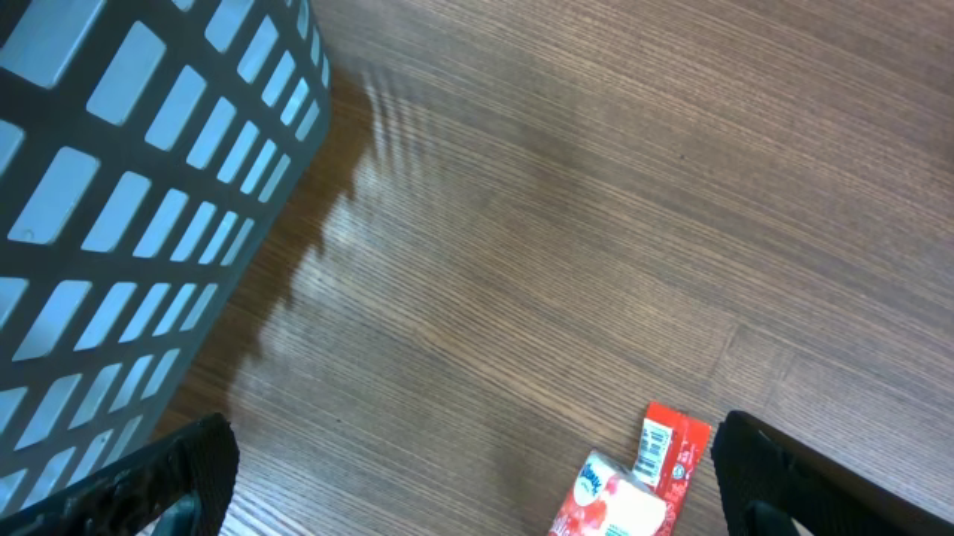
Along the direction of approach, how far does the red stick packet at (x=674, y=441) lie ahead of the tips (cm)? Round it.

13

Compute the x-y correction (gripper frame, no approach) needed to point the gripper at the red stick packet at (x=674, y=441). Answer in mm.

110 right / 133 down

